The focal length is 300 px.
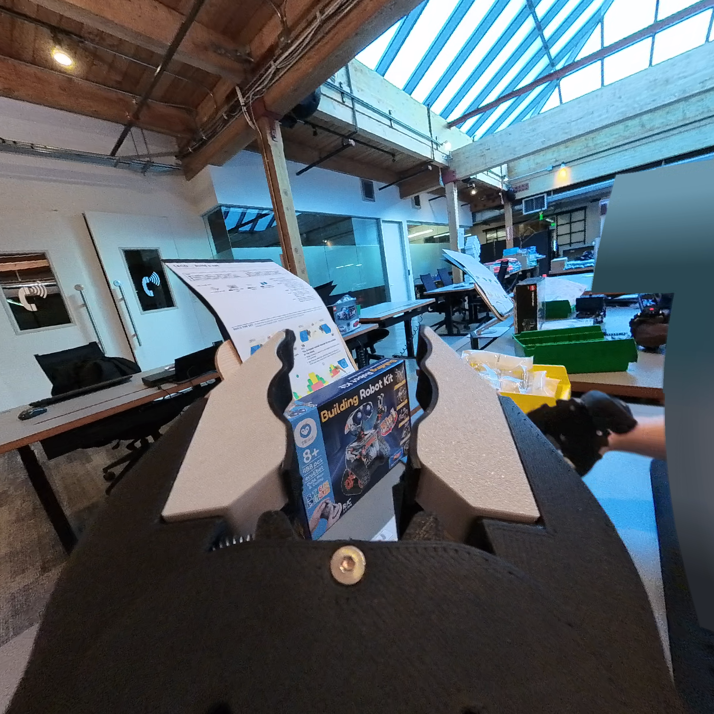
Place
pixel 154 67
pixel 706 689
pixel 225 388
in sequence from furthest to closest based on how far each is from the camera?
pixel 154 67 > pixel 706 689 > pixel 225 388

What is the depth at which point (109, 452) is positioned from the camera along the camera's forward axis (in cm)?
267.1

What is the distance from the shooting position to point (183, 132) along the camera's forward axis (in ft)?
12.079

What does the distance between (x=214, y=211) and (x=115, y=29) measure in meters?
2.097

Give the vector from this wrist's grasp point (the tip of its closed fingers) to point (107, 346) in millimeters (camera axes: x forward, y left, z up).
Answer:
(3532, 3067, 121)

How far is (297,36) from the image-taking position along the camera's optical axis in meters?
2.510

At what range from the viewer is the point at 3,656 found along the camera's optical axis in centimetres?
40.1

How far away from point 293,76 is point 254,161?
2045mm

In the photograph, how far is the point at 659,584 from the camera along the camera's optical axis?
359mm

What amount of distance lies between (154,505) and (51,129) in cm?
511.8

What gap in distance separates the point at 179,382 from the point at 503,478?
1791 mm

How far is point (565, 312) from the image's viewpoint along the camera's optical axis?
162.9cm

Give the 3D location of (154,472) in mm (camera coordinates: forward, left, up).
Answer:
(70, 47, -27)

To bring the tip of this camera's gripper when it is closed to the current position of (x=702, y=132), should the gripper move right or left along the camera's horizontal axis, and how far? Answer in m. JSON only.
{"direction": "right", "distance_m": 5.583}

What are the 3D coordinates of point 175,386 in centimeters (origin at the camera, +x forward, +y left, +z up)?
(150.0, 90.8, -14.8)

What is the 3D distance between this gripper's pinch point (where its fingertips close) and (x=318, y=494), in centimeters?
42.1

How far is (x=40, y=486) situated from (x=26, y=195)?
11.453 feet

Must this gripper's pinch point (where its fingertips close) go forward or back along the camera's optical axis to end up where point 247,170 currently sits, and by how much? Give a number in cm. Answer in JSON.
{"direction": "forward", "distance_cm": 421.7}

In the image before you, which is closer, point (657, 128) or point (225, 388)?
point (225, 388)

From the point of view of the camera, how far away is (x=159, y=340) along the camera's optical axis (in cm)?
409.1

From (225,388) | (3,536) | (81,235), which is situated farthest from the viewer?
(81,235)

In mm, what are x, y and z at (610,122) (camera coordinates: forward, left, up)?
(4817, -4081, 3770)

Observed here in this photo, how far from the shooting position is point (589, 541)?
5.7 cm

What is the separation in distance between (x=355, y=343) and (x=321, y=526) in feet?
7.057

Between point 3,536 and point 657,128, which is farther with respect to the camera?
point 657,128

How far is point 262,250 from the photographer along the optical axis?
4.697m
